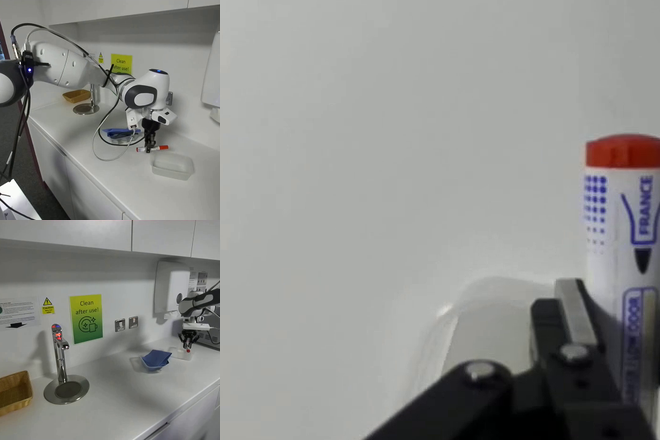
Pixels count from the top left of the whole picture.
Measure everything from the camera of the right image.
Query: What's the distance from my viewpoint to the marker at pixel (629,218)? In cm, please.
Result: 14.7 cm.
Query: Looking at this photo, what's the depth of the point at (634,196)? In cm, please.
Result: 14.6 cm.
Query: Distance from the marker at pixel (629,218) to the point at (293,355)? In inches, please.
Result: 7.2 in.
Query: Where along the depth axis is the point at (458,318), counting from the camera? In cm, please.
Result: 28.1 cm.
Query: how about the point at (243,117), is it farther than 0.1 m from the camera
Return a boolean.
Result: True
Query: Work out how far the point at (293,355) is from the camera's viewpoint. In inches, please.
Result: 11.4 in.
